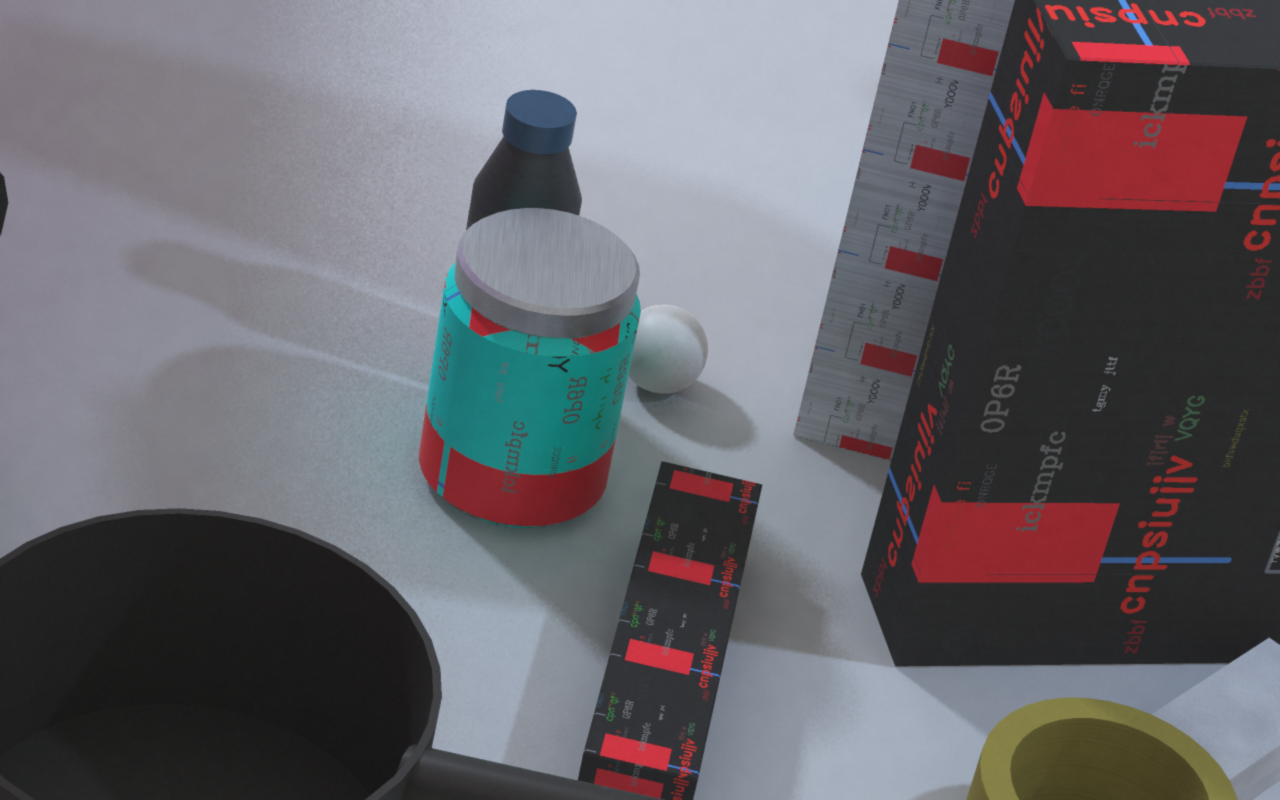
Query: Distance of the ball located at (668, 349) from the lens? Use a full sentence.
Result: The ball located at (668, 349) appears at a camera distance of 132.4 cm.
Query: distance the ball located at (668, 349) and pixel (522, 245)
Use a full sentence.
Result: In the real scene, the ball located at (668, 349) and pixel (522, 245) are separated by 12.5 cm, point to point.
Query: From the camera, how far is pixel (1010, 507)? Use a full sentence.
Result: Seen from the camera, pixel (1010, 507) lies at a depth of 118.3 cm.
